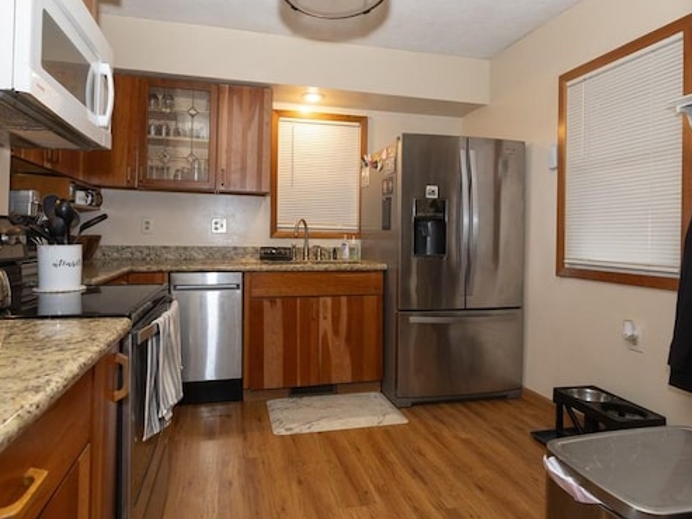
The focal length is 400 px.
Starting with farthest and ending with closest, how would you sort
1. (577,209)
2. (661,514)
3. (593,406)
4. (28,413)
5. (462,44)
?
(462,44), (577,209), (593,406), (661,514), (28,413)

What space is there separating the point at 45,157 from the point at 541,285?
3063 mm

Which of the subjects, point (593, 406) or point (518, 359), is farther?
point (518, 359)

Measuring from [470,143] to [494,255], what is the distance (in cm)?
78

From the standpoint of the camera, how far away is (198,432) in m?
2.21

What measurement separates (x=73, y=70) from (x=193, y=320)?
1.62 meters

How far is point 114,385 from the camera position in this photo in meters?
0.99

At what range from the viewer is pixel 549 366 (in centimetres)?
278

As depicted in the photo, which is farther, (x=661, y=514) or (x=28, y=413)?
(x=661, y=514)

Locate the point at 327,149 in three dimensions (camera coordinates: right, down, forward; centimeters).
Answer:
(-17, -95, 343)

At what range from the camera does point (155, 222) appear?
300 centimetres

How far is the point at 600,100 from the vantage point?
2411 millimetres

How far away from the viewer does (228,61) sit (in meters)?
2.74

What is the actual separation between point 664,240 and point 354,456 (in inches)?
72.4

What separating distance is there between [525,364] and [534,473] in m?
1.09

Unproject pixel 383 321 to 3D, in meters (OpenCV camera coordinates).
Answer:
(0.25, 0.44, 2.89)

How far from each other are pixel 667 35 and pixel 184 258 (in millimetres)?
3149

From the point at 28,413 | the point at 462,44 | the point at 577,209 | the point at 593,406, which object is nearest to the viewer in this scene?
the point at 28,413

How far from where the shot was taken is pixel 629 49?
7.33 ft

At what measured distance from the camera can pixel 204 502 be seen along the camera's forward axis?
5.35ft

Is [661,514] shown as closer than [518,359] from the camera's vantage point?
Yes

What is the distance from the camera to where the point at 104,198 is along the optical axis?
9.48 feet

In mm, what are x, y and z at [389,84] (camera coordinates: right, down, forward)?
(322, -1347, 3103)
